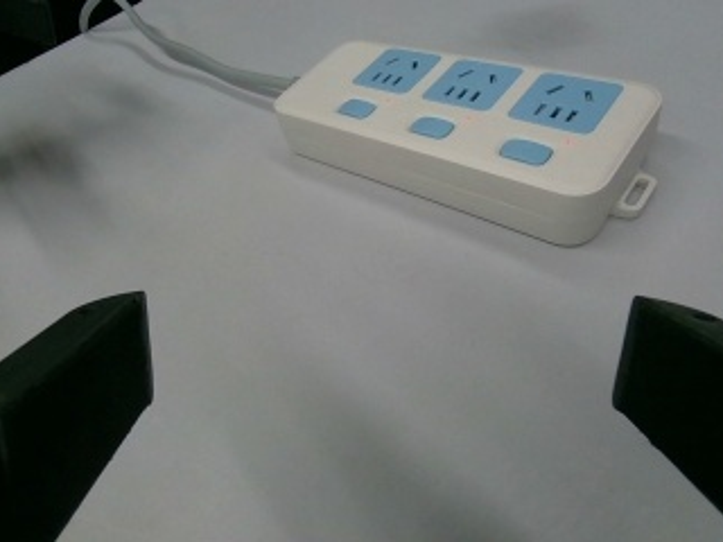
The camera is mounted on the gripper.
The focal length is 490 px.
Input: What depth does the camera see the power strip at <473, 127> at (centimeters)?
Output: 20.3 centimeters
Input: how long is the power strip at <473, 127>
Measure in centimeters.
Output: 16.4 centimeters
